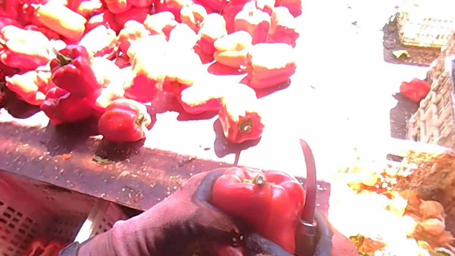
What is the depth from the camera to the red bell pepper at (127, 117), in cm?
59.8
